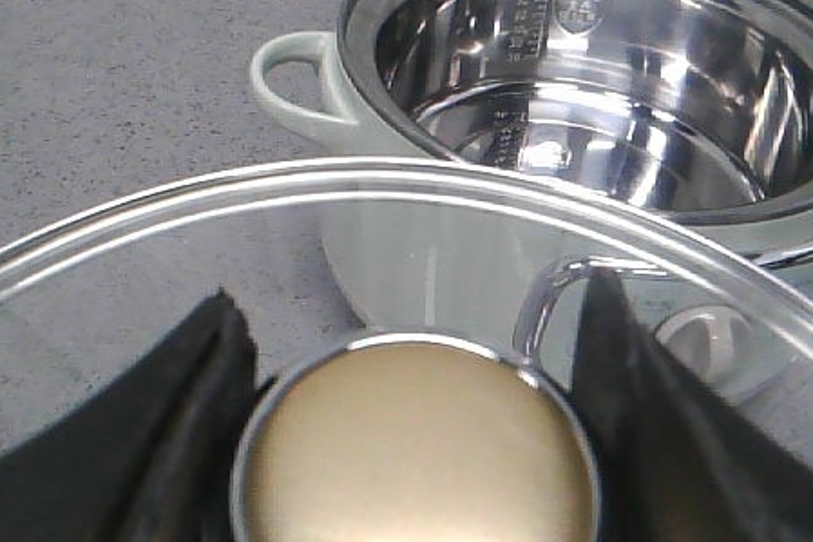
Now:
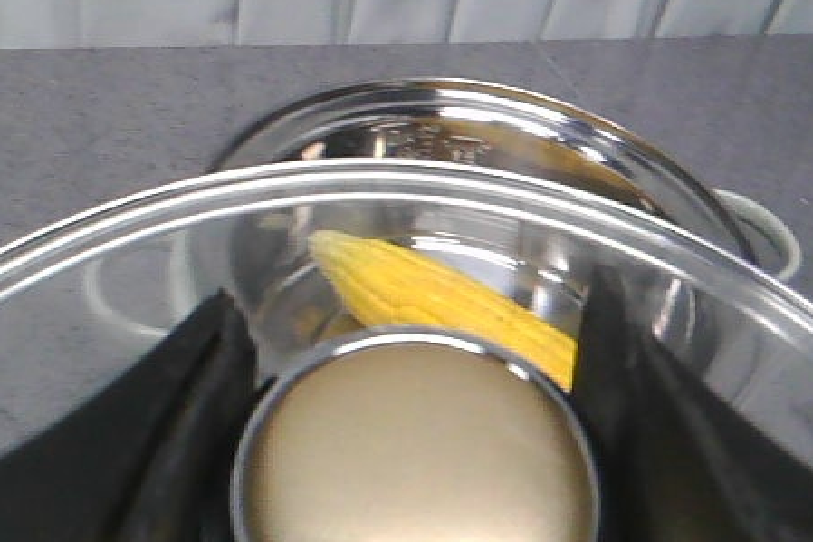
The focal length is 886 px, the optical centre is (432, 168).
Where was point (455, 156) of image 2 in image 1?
[571, 5]
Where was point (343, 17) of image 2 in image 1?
out of view
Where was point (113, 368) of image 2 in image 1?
hidden
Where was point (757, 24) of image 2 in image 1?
out of view
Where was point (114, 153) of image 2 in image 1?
[247, 32]
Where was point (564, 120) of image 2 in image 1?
out of view
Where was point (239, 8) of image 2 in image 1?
out of view
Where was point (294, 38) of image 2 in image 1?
out of view
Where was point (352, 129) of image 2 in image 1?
out of view
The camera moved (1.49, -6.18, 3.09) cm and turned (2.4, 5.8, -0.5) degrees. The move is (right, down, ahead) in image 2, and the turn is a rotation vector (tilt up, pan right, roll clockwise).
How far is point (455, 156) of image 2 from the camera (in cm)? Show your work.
In image 1: (571, 5)
Lens distortion: small
Corrected for the turn = (571, 5) rotated by (-2.4, -5.8, 0.5) degrees = (481, 45)
Parallax in y = 45 − 156 = -111 px
Pixels from centre = 45 − 168 = -123 px
Depth = (focal length × move down − pixels from centre × move ahead) / parallax = (886 × (-6.18) − (-123) × 3.09) / (-111) = (-5475.48 − (-380.07)) / (-111) = -5095.41 / (-111) = 45.9 cm
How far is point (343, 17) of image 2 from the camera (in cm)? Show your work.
In image 1: out of view, so can't triangulate
Depth by eye ≈ 74.5 cm
